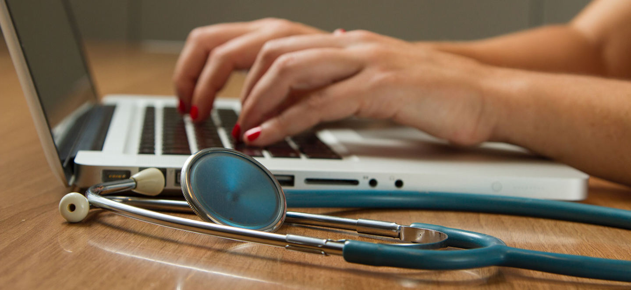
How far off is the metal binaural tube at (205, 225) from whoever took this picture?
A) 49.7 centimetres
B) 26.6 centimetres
B)
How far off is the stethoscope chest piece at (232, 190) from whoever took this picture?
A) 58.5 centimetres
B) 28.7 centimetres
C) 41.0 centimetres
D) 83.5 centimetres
B)
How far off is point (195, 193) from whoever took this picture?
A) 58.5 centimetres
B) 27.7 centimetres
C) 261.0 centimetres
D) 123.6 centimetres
B)
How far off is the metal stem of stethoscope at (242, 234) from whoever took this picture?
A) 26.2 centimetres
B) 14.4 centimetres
A)
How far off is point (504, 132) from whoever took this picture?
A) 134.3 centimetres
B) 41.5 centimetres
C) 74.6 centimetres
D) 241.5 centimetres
B)
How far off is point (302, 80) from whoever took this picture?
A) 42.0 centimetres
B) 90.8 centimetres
A)
